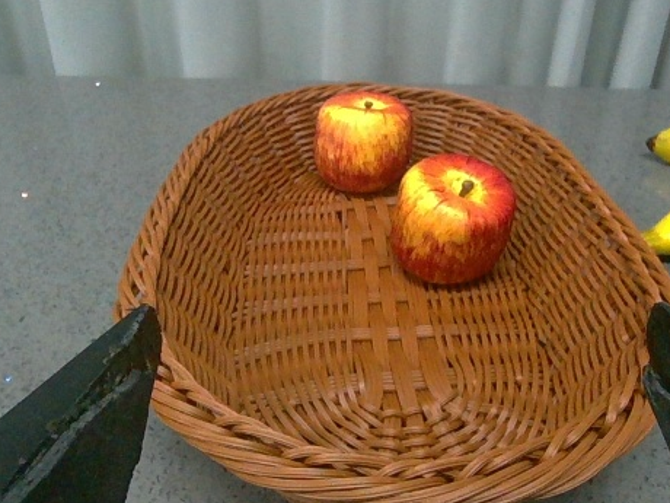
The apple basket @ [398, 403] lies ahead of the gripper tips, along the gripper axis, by 9.8 cm.
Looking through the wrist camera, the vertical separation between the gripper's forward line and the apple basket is 14.0 cm down.
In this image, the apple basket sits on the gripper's right.
